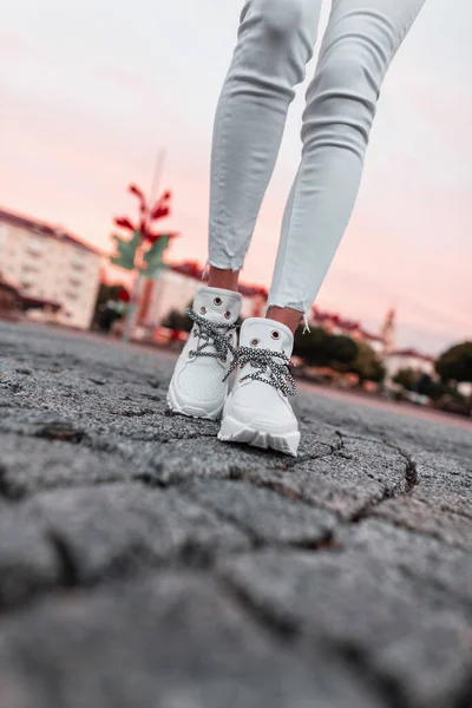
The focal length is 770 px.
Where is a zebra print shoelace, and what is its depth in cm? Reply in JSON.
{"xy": [266, 367], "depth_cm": 98.1}
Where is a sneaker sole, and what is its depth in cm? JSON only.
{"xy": [257, 437], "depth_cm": 90.8}
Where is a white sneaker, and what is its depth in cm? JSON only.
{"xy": [262, 389], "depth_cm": 95.7}
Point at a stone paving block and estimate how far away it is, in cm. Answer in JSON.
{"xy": [131, 529], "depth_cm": 61.5}
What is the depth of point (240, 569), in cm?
60.0
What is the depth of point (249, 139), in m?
1.084
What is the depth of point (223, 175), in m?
1.108
